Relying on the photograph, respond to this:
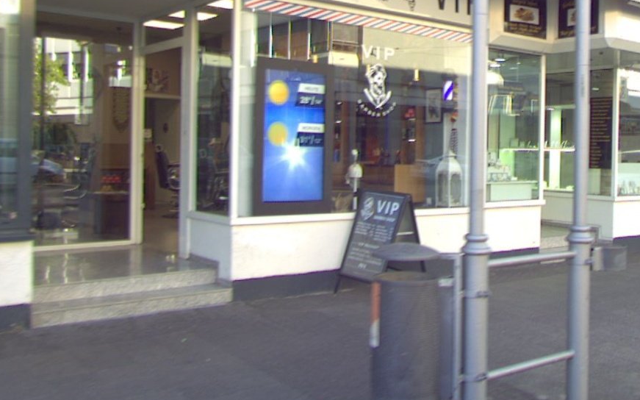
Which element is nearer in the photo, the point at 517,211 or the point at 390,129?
the point at 517,211

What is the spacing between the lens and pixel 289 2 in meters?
6.91

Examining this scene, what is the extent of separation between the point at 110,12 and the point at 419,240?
4.22m

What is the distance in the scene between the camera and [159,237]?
29.9ft

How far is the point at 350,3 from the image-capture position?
726 cm

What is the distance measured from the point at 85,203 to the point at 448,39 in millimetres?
5330

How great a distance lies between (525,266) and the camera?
883 centimetres

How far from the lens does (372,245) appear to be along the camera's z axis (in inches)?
277

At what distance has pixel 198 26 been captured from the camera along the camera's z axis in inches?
295

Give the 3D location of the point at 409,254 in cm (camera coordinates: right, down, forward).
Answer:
(93, 53, 744)

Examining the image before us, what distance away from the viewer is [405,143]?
929cm

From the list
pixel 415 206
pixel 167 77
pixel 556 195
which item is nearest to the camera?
pixel 415 206

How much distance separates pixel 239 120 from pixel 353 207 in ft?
5.05

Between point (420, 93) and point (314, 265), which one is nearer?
point (314, 265)

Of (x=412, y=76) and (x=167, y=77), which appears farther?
(x=167, y=77)

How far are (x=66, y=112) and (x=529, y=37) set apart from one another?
338 inches

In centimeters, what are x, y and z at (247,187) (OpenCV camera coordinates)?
(-66, -12, 698)

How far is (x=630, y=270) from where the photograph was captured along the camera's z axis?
8.54 meters

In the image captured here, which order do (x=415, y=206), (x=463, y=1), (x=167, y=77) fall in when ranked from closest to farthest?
1. (x=463, y=1)
2. (x=415, y=206)
3. (x=167, y=77)

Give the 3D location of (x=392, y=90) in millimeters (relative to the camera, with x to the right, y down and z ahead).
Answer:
(958, -1400, 9552)

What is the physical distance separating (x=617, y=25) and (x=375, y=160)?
13.0 ft

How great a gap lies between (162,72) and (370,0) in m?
7.96

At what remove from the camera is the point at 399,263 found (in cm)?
758
